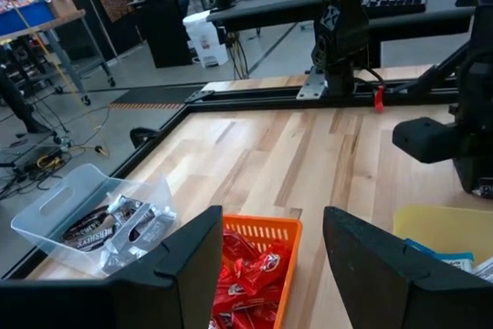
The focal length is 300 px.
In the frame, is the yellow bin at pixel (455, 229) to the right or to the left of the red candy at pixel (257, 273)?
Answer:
right
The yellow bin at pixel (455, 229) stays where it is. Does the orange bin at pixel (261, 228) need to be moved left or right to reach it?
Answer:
right
